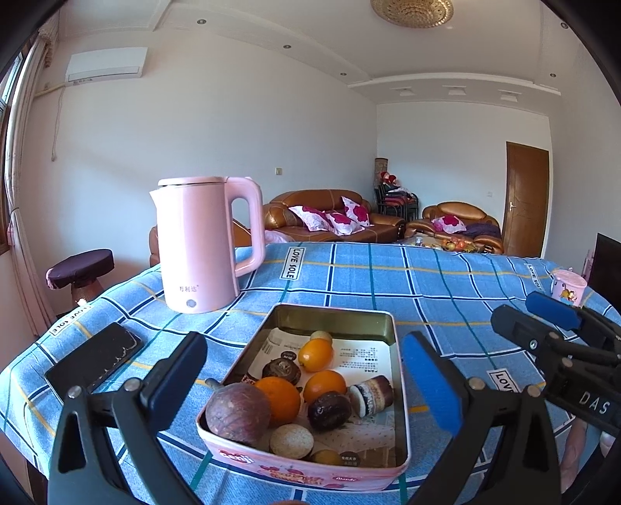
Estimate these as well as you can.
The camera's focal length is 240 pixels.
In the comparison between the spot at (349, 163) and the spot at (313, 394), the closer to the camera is the spot at (313, 394).
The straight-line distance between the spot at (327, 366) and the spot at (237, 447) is 14.3 cm.
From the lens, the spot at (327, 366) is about 24.1 cm away.
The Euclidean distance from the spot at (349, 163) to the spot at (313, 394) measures 400.5 cm.
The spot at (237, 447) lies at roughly 11.5 cm from the camera.
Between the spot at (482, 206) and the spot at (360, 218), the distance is 232.1 cm.
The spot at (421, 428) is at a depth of 15.8 cm.
